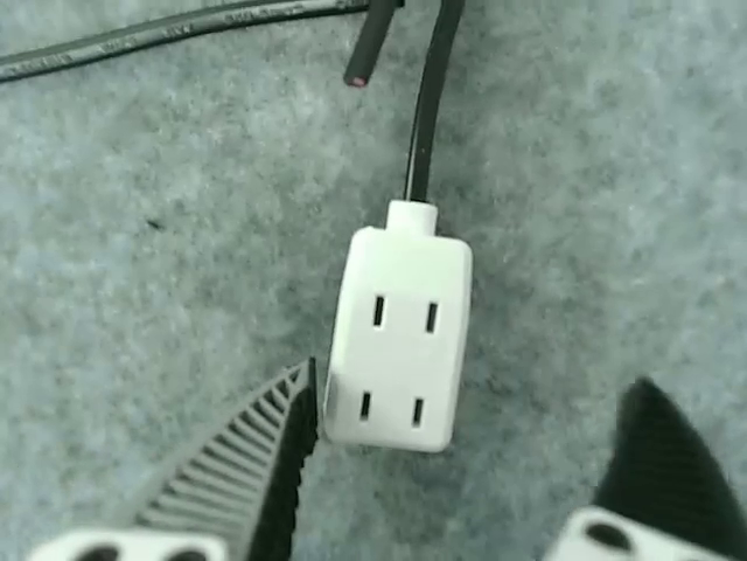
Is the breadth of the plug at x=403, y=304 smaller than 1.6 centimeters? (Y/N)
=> N
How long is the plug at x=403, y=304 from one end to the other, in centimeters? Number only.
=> 5.7
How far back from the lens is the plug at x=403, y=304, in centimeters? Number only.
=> 11.9
